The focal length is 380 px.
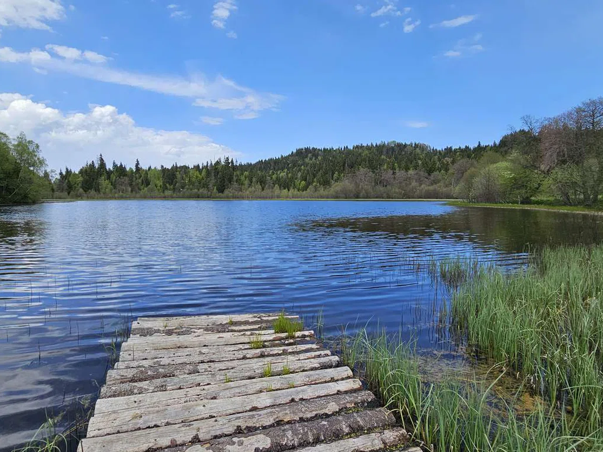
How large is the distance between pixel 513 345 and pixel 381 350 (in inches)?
98.4

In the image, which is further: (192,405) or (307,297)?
(307,297)

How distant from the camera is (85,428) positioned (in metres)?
4.42

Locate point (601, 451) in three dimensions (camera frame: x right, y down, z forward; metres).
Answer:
(2.54, 1.92, 3.44)

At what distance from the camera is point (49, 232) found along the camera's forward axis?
2694 centimetres

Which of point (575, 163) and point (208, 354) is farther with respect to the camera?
point (575, 163)

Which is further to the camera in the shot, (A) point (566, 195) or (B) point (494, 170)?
(B) point (494, 170)

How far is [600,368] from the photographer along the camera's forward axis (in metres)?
6.10

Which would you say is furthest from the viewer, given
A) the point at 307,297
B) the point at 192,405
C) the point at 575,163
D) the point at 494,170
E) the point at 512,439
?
the point at 494,170

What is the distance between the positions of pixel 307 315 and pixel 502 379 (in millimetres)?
4553

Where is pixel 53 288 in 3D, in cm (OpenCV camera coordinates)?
(-805, 202, 1169)

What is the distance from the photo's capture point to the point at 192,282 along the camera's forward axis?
43.1 feet

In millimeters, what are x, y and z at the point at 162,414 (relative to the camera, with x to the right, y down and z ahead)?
(-1514, 2043, 3997)

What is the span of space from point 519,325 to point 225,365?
16.8 ft

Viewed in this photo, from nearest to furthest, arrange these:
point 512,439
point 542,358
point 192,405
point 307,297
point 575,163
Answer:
point 512,439 → point 192,405 → point 542,358 → point 307,297 → point 575,163

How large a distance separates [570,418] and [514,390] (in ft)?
2.64

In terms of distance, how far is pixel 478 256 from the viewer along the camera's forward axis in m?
19.0

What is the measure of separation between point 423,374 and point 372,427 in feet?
8.24

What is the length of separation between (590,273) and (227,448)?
1128cm

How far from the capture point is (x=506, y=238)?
2614cm

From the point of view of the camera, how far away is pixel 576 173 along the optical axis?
58.5m

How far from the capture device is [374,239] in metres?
26.3

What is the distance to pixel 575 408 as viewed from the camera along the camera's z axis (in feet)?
15.0
